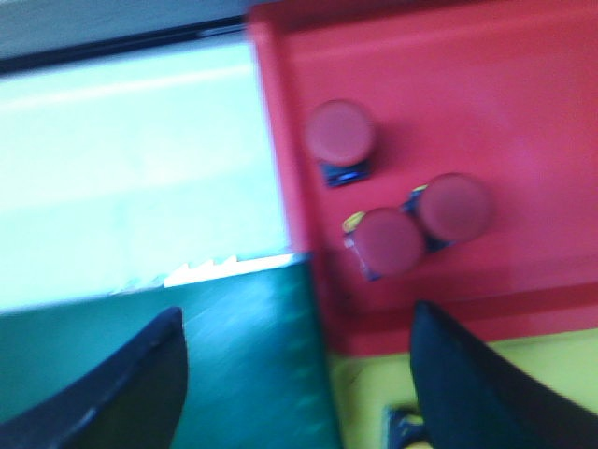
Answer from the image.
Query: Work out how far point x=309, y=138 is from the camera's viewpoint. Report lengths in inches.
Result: It's about 9.8 in away.
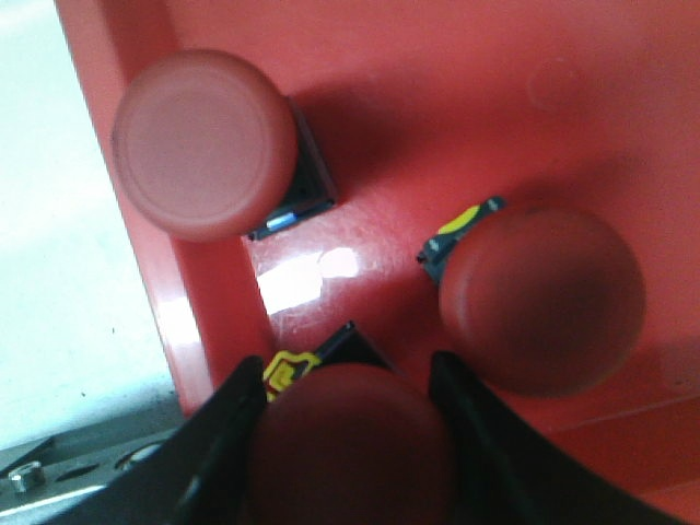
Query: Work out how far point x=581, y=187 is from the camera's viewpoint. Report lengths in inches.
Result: It's about 6.8 in away.
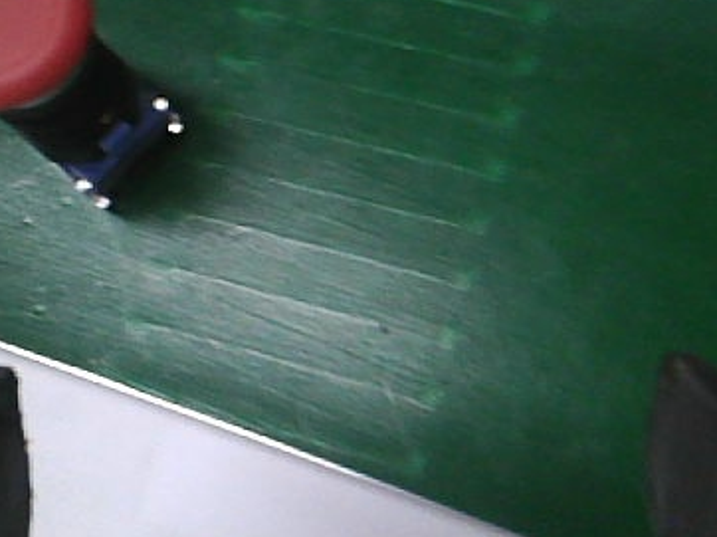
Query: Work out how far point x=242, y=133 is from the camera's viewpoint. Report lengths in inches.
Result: It's about 9.9 in away.
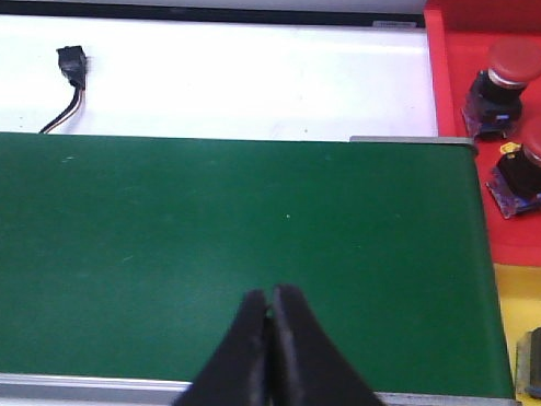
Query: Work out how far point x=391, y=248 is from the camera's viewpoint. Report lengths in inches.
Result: It's about 11.9 in away.
